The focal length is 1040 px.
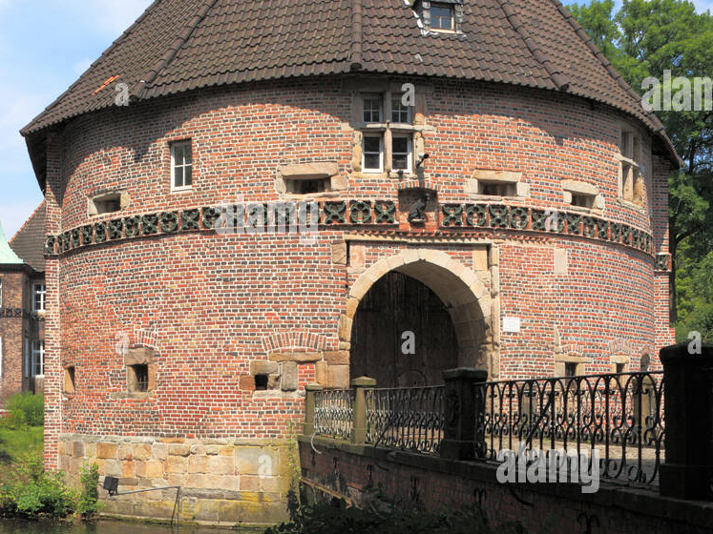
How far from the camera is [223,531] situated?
59.1 feet

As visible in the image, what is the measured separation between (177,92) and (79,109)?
298cm

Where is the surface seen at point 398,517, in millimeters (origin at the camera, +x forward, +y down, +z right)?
(9930, 2377, 393)

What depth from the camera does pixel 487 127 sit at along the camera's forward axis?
758 inches

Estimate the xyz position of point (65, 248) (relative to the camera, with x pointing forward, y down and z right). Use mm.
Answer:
(21531, -393, -6148)

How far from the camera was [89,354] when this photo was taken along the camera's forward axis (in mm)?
20415

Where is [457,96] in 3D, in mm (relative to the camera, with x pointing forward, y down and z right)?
(19145, -3105, 1830)

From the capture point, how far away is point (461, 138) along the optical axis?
19.1 m

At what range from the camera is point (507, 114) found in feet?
63.7

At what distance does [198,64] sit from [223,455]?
288 inches

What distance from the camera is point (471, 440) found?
1015cm

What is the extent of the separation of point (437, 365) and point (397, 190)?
493 centimetres

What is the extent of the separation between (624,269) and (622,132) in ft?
9.28

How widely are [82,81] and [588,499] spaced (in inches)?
713

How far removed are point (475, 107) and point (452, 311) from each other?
12.7ft

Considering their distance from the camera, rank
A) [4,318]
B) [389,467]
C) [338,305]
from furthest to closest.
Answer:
[4,318]
[338,305]
[389,467]

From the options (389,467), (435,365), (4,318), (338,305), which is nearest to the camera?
(389,467)

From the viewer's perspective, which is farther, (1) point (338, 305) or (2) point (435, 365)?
(2) point (435, 365)

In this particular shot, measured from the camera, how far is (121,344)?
64.7ft

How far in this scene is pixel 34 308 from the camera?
162 ft

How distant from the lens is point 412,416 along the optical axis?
1221 cm

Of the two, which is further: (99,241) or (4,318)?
(4,318)

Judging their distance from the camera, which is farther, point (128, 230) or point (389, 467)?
point (128, 230)
